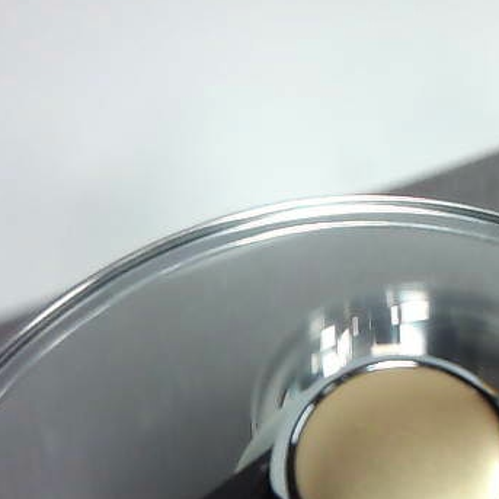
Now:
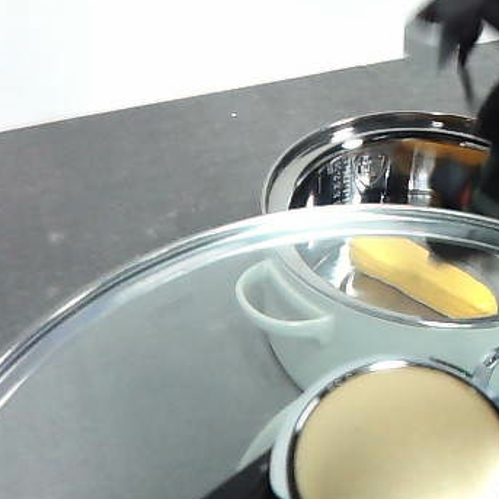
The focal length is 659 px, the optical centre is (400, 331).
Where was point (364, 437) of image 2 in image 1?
moved
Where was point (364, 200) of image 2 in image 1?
hidden
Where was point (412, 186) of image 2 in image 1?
hidden
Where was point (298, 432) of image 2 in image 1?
moved
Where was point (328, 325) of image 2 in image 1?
out of view
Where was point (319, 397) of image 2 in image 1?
moved
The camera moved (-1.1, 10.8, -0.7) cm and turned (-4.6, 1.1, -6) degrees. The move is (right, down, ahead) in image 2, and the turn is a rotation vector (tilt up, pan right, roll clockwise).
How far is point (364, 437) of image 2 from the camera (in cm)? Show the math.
Same point in image 1: it moved, so can't triangulate
Depth by eye ≈ 10.5 cm
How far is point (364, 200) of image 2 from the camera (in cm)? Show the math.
Same point in image 1: hidden, so can't triangulate
Depth by eye ≈ 53.4 cm
